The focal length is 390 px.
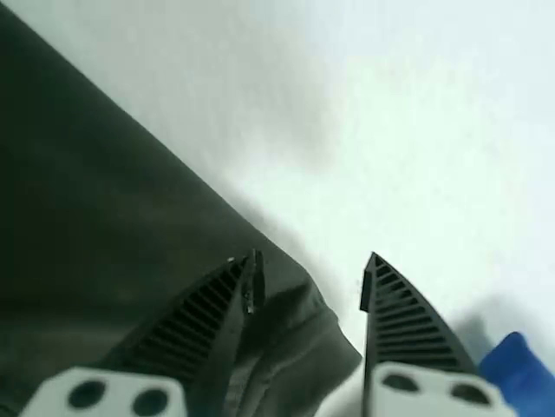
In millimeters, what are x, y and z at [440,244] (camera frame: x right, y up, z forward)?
(67, -16, 170)

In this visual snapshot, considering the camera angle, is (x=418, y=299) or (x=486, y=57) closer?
(x=418, y=299)

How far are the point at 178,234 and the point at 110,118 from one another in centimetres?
4.8

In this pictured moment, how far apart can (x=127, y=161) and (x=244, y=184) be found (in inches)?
1.69

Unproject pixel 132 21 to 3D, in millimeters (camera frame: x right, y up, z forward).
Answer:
(-53, 65, 136)

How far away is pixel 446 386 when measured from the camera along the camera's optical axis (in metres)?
0.073

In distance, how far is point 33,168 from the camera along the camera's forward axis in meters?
0.136

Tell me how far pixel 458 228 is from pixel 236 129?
4.07 inches

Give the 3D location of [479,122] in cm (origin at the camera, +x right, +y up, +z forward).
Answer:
(7.9, 3.5, 16.1)

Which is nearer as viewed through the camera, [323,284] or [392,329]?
[392,329]

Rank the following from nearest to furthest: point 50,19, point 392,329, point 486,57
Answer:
point 392,329, point 50,19, point 486,57

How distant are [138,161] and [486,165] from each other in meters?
0.140

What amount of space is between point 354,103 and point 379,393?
0.110m

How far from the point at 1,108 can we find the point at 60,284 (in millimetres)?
65

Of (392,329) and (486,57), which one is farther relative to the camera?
(486,57)

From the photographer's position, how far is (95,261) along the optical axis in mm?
149

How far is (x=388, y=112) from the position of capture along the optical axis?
6.08 inches

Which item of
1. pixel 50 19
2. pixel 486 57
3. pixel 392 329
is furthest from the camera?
pixel 486 57

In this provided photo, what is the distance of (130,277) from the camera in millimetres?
152

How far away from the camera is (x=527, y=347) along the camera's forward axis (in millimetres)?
164

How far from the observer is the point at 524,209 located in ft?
0.566

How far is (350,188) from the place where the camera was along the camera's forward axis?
159 mm

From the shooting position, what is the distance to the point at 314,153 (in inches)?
6.06
